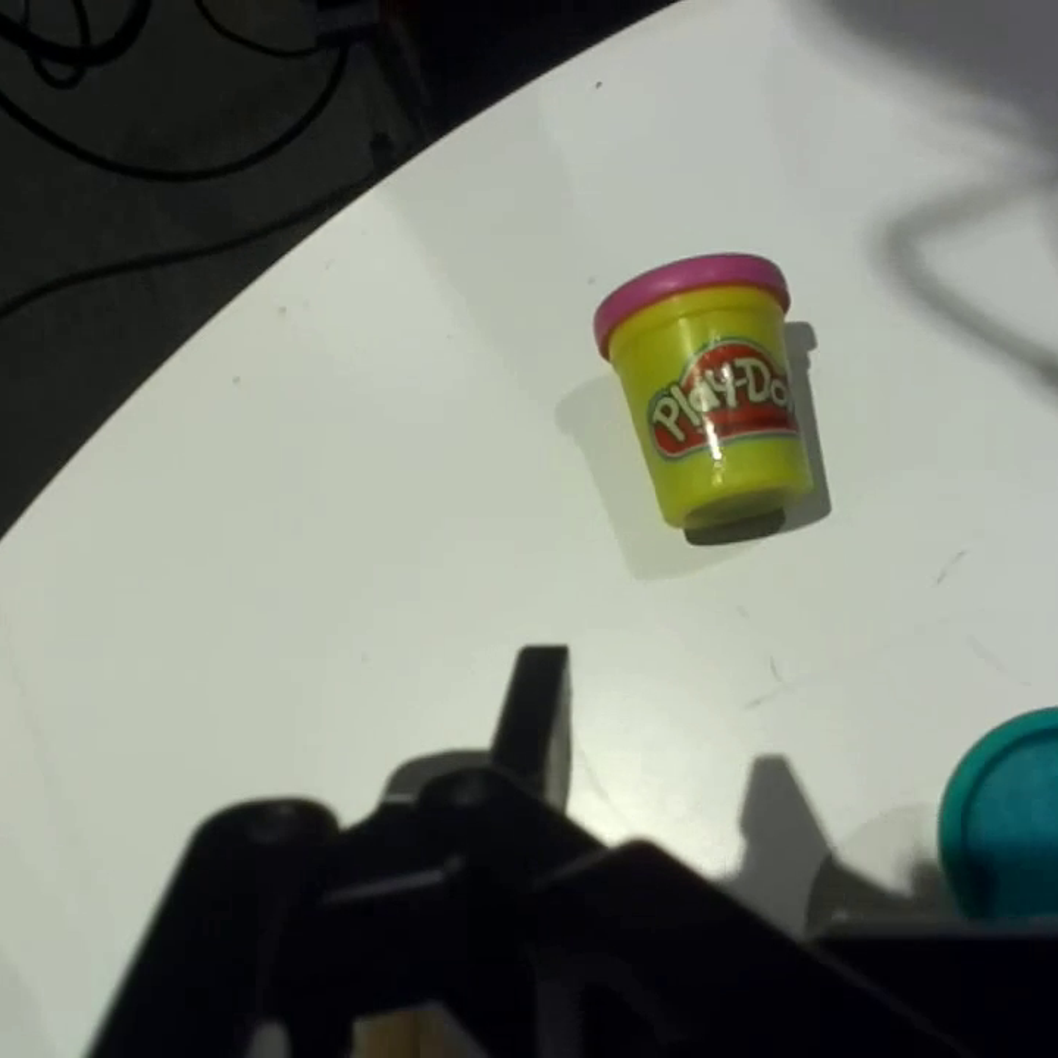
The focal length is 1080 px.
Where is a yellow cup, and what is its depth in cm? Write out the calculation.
Pixel: (691, 321)
Edge pixels: (629, 410), (787, 371)
Size in the image = √((787 − 629)² + (410 − 371)²) = 163 px
Real size ≈ 4.0 cm
Distance = focal length × real size / size in the image = 1080 × 4.0 / 163 = 26.5 cm
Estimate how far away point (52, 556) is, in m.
0.32
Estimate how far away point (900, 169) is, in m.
0.31
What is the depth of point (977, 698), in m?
0.26
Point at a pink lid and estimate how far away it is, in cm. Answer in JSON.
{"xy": [717, 269], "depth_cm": 25.5}
